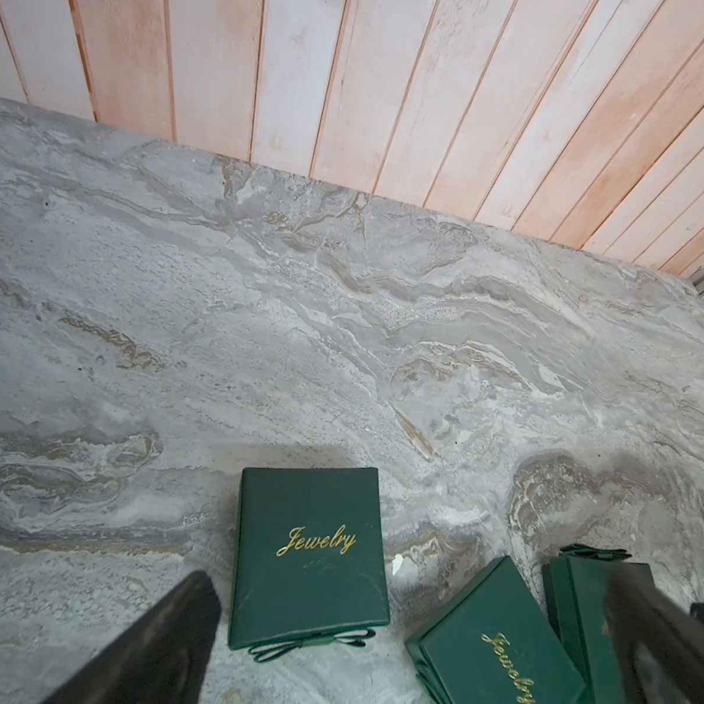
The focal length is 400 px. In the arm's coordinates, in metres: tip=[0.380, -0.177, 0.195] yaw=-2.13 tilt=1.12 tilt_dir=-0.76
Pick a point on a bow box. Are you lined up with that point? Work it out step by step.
Bow box: at (308, 585)
Where the gripper would land if lowered vertically: (304, 621)
Error right in the picture ≈ 0.001 m
Error up in the picture ≈ 0.016 m
Picture right, in the arm's axes = (cos(yaw), sin(yaw)) = (cos(-2.13), sin(-2.13)) = (-0.531, -0.848)
Picture up, in the arm's axes = (-sin(yaw), cos(yaw)) = (0.848, -0.531)
Move = error right × picture right + error up × picture up = 0.001 × (-0.531, -0.848) + 0.016 × (0.848, -0.531) = (0.013, -0.009) m
Goal = tip + move = (0.380, -0.177) + (0.013, -0.009) = (0.393, -0.186) m
Distance to move = √(0.013² + (-0.009)²) = 0.016 m
Lined up (within 0.02 m)? 0.016 < 0.02, so yes
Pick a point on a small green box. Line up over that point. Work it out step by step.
Small green box: at (574, 578)
Where the gripper would land if lowered vertically: (304, 621)
Error right in the picture ≈ 0.187 m
Error up in the picture ≈ 0.027 m
Picture right, in the arm's axes = (cos(yaw), sin(yaw)) = (cos(-2.13), sin(-2.13)) = (-0.531, -0.848)
Picture up, in the arm's axes = (-sin(yaw), cos(yaw)) = (0.848, -0.531)
Move = error right × picture right + error up × picture up = 0.187 × (-0.531, -0.848) + 0.027 × (0.848, -0.531) = (-0.076, -0.173) m
Goal = tip + move = (0.380, -0.177) + (-0.076, -0.173) = (0.304, -0.350) m
Distance to move = √((-0.076)² + (-0.173)²) = 0.189 m
Lined up to begin with (within 0.02 m)? 0.189 ≥ 0.02, so no
